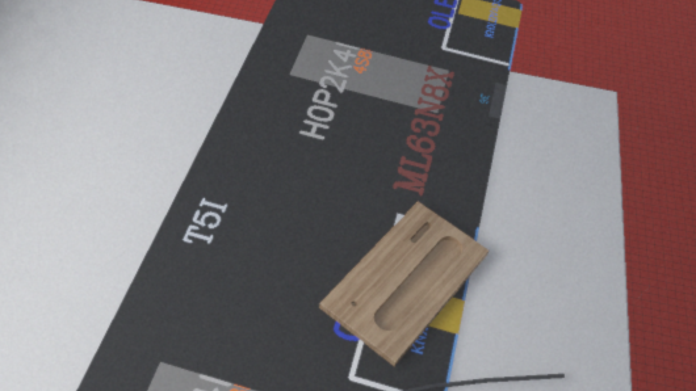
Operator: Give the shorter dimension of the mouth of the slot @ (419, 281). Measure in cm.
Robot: 2
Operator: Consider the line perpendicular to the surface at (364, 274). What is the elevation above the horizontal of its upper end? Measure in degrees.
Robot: 90
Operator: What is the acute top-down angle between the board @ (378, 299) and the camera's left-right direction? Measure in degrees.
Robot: 51
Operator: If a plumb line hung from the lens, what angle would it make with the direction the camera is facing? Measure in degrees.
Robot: 36
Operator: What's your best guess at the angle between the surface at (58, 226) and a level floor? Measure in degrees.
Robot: 0
